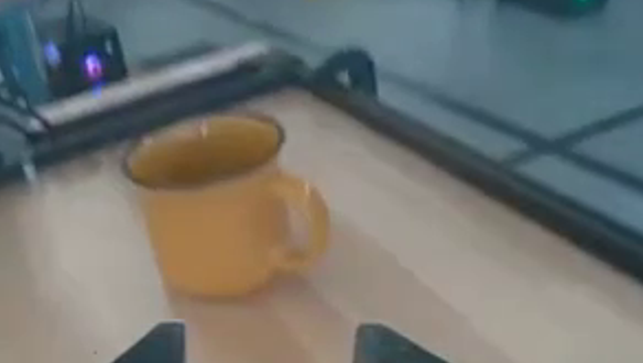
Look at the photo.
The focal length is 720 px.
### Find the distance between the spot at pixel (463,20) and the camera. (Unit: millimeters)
Around 4006 mm.

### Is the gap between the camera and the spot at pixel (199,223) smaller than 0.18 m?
No.

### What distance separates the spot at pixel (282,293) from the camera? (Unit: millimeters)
Around 482 mm.

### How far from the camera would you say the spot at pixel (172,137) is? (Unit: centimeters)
Around 50.6 cm.

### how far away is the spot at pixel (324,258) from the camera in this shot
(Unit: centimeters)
Around 51.5 cm.

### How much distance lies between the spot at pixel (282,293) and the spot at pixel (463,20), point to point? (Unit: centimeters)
Around 371.1 cm.

